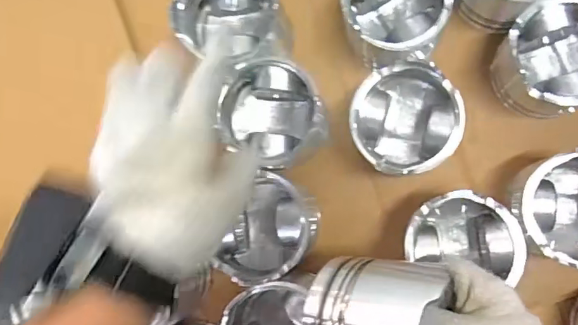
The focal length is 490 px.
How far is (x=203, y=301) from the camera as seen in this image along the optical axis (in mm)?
479

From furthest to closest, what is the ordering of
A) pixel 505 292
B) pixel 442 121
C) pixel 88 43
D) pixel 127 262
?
pixel 88 43
pixel 442 121
pixel 505 292
pixel 127 262

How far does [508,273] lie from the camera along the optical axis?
380 mm

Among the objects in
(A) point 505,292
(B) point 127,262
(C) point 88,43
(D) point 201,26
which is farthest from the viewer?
(C) point 88,43

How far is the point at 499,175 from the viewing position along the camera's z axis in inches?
17.99

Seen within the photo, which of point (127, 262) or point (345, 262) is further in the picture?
point (345, 262)

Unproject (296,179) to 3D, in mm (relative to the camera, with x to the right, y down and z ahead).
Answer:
(10, 17, 485)

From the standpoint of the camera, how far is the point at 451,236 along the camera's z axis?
1.420ft

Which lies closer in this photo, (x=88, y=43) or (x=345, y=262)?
(x=345, y=262)

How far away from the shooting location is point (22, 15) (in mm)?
656

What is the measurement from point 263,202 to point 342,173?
8.3 centimetres

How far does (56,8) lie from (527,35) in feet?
1.880

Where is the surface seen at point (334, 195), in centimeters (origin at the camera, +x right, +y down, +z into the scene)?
(4.7, 3.2, 48.3)

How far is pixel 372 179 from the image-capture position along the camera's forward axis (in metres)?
0.477

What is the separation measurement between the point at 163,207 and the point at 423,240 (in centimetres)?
21.2

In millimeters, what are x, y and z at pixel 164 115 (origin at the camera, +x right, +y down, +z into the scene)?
(-79, -31, 334)

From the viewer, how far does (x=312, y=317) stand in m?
0.315

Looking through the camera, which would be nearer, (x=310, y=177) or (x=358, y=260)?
(x=358, y=260)

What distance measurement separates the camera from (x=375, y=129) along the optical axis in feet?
1.352

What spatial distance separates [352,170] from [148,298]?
250 mm

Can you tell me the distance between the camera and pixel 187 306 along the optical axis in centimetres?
46.1

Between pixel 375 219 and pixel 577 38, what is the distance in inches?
9.71

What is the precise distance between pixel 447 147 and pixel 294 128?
0.481ft
